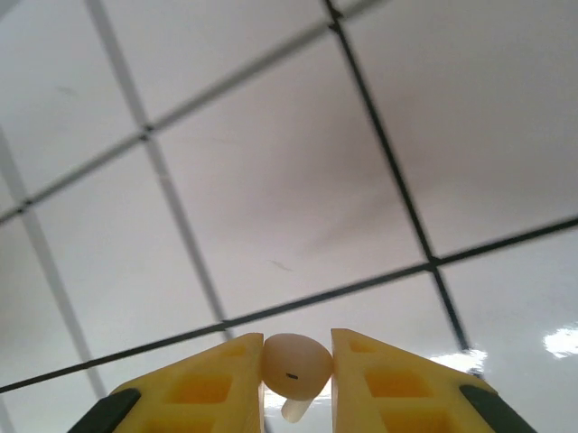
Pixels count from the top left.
Prompt: How much distance separates the camera from the point at (253, 45)? I need it in millimeters.
Response: Its depth is about 147 millimetres.

Prompt: Find the distance between the point at (320, 238) and the camera. I need it in millimeters.
Response: The point at (320, 238) sits about 149 millimetres away.

Prompt: Is the single pale earbud seen at (295, 365) or is the point at (554, 404) the farther one from the camera?
Response: The point at (554, 404) is farther.

Prompt: need distance the point at (565, 115) to the single pale earbud seen at (295, 365)
I need it in millimeters.
Response: Approximately 116 millimetres.

Prompt: Where along the depth axis is the point at (324, 360), counting from the camera? I need it in millimeters.
Response: I'd say 90 millimetres.

Prompt: Estimate the real-world distance between the point at (554, 404) and the point at (253, 45). I need it in millimeters.
Response: approx 180 millimetres

Prompt: distance camera the point at (116, 322)
I need it in millimeters.
Response: It's about 196 millimetres away.

Prompt: Camera distance of the point at (108, 337)? I need it in millimeters.
Response: 200 millimetres.

